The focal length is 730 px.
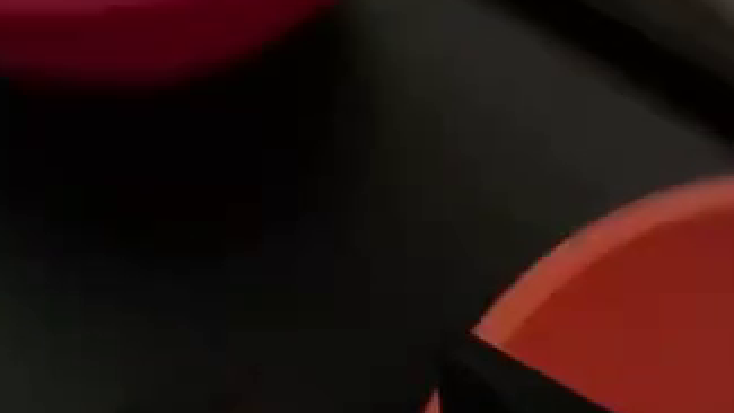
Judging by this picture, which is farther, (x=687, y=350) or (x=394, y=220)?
(x=394, y=220)

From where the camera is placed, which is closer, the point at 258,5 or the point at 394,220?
the point at 258,5

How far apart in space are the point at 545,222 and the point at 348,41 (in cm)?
10.4

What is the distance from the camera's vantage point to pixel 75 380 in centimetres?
22.7

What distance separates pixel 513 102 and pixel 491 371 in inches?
8.39

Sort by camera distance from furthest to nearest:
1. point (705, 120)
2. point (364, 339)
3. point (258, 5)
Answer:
point (705, 120) → point (364, 339) → point (258, 5)

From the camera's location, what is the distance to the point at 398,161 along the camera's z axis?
276mm

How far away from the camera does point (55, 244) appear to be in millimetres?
247

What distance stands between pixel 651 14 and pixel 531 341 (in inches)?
7.65

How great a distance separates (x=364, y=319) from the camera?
9.78 inches

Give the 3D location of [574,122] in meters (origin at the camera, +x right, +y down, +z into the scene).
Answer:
(0.077, -0.031, 0.291)

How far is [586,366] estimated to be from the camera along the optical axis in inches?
7.81

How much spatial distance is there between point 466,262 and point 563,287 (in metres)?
0.09

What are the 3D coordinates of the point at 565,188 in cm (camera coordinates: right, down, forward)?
(7.0, -0.6, 27.7)

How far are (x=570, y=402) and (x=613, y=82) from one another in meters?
0.24

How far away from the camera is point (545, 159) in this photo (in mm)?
282

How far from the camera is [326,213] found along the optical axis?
264mm

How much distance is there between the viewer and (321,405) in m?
0.23

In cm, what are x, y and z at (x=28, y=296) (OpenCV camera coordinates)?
(-11.6, 3.1, 23.7)

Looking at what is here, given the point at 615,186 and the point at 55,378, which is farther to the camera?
the point at 615,186

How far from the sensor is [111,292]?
0.24 m

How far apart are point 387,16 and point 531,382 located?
0.777 ft

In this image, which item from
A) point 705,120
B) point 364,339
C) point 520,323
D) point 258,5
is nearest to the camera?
point 520,323
